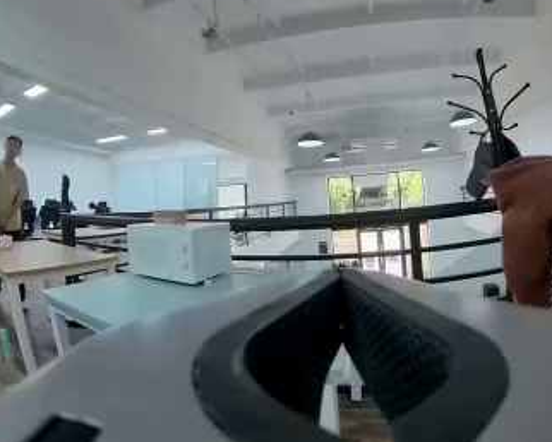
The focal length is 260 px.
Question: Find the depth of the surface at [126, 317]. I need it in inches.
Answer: 33.6

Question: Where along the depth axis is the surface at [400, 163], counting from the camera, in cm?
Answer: 572.1

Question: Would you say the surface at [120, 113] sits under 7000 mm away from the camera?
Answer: Yep

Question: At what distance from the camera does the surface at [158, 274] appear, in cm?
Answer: 127.1

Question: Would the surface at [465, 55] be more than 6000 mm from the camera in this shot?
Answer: Nope

